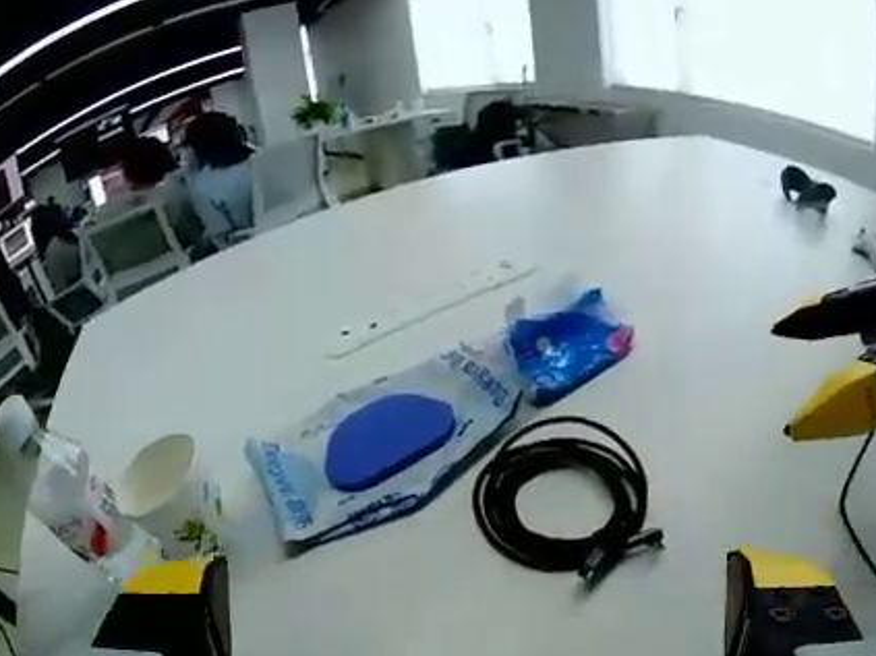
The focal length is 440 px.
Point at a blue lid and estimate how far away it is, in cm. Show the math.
Position in the image: (382, 439)
Edges: (325, 471), (446, 402)
Apparent size = √((446 - 325)² + (471 - 402)²) = 139 px
Real size ≈ 11.1 cm
Depth = focal length · real size / apparent size = 440 · 11.1 / 139 = 35.1 cm
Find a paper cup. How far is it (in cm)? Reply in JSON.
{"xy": [164, 495], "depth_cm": 21.7}
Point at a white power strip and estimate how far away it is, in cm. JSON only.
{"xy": [363, 332], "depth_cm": 48.7}
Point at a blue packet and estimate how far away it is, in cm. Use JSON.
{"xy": [560, 350], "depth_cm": 39.5}
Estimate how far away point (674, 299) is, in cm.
47.1
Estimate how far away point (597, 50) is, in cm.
216.7
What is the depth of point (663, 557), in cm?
24.0
